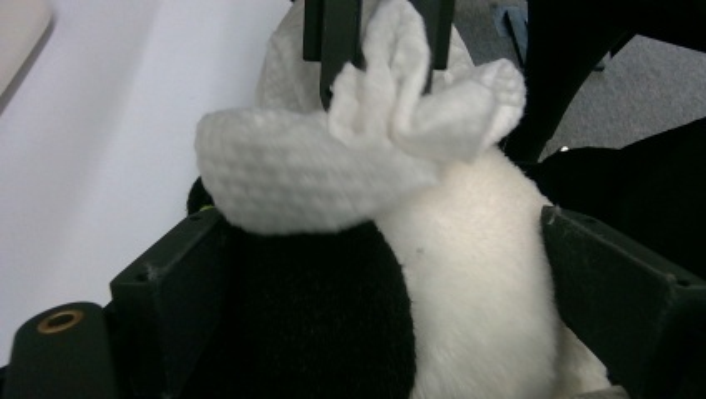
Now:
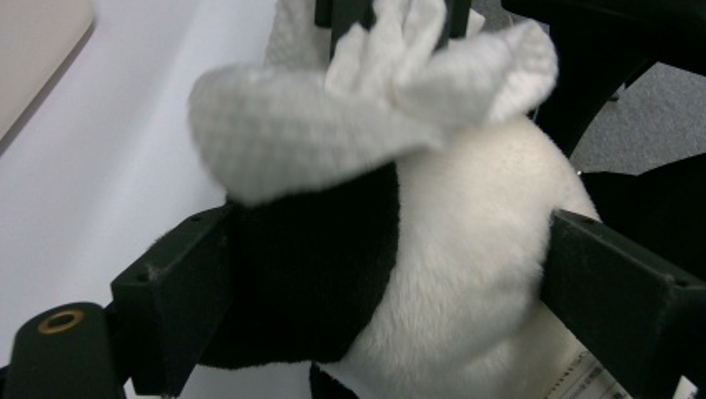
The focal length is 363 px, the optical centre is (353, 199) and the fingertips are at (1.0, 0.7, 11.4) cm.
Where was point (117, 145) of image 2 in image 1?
[90, 145]
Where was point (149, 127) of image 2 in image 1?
[121, 125]
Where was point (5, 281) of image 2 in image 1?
out of view
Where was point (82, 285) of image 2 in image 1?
[70, 279]
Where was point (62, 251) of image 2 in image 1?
[46, 248]
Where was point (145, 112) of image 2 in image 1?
[116, 111]
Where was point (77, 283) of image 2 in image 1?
[65, 278]
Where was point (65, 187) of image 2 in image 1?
[42, 186]
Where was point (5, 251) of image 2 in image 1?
out of view
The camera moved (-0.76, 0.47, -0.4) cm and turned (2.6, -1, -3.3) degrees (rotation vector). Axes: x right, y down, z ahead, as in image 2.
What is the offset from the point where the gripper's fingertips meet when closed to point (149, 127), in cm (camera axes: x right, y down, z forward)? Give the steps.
Match in image 1: (121, 125)
Lens distortion: small
Corrected for the turn = (121, 125) rotated by (-2.6, 1, 3.3) degrees = (136, 130)
Parallax in x = 136 - 149 = -13 px
Pixels from centre = 136 - 353 = -217 px
Depth = (focal length × move right - pixels from centre × move ahead) / parallax = (363 × (-0.76) - (-217) × (-0.4)) / (-13) = (-275.88 - 86.8) / (-13) = -362.68 / (-13) = 27.9 cm
Right of the camera ≈ -15.9 cm
Down from the camera ≈ -5.6 cm
Offset = (right, down, depth) - fingertips = (-15.9, -5.6, 27.9) - (1.0, 0.7, 11.4) = (-16.9, -6.3, 16.5) cm
Between the fingers? no
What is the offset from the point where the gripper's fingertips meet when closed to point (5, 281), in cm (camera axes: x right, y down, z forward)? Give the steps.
Match in image 1: out of view, so can't triangulate
Depth ≈ 21.3 cm
Right of the camera ≈ -20.6 cm
Down from the camera ≈ 4.9 cm
Offset = (right, down, depth) - fingertips = (-20.6, 4.9, 21.3) - (1.0, 0.7, 11.4) = (-21.6, 4.2, 9.9) cm
Between the fingers? no
